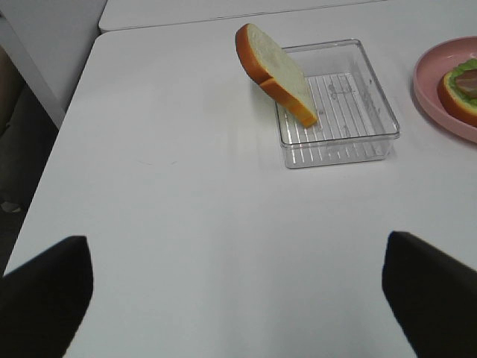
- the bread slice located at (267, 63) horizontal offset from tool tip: 4 cm to the right
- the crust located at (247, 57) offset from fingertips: 2 cm to the right; 4 cm up; 33 cm forward
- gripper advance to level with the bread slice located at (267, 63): 34 cm
